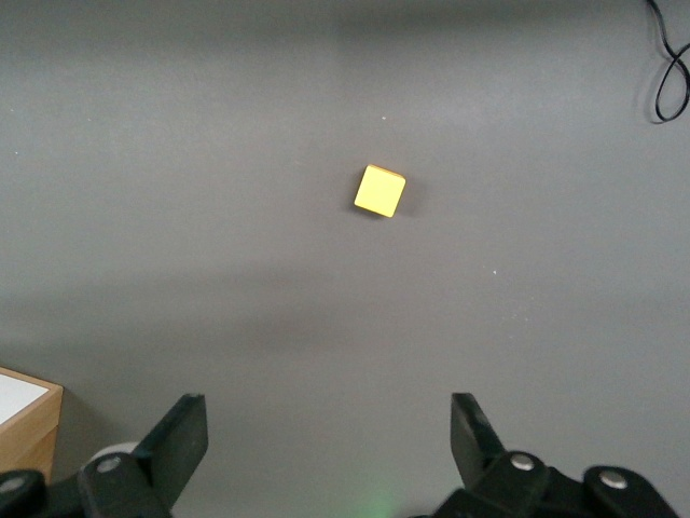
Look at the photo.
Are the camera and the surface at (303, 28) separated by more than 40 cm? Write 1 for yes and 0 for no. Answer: 1
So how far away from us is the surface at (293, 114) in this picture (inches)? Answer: 21.3 in
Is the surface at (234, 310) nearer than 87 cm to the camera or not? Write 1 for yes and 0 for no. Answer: 1
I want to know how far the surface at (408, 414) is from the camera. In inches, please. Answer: 25.2 in
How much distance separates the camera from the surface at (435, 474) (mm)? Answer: 665 mm
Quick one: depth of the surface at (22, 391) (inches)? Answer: 24.9 in
